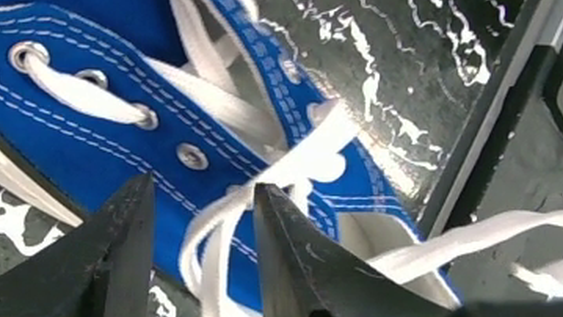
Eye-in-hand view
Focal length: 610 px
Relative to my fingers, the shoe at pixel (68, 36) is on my left.
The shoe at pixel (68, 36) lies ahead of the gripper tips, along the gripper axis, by 1.2 inches.
